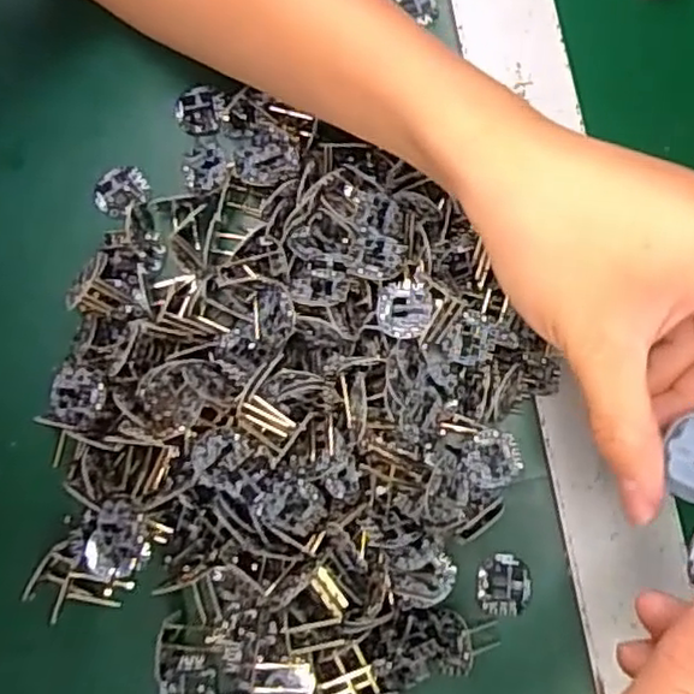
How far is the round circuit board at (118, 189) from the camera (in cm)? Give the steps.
Edges: (96, 207), (145, 175)
True size ≈ 2.7 cm
Apparent size = √((145 − 96)² + (207 − 175)²) = 59 px
Focal length ≈ 780 px
Depth = focal length × true size ÷ apparent size = 780 × 2.7 ÷ 59 = 35.7 cm
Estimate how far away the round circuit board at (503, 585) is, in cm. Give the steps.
Edges: (503, 553), (503, 617)
True size ≈ 2.7 cm
Apparent size = 617 − 553 = 64 px
Depth = focal length × true size ÷ apparent size = 780 × 2.7 ÷ 64 = 32.9 cm
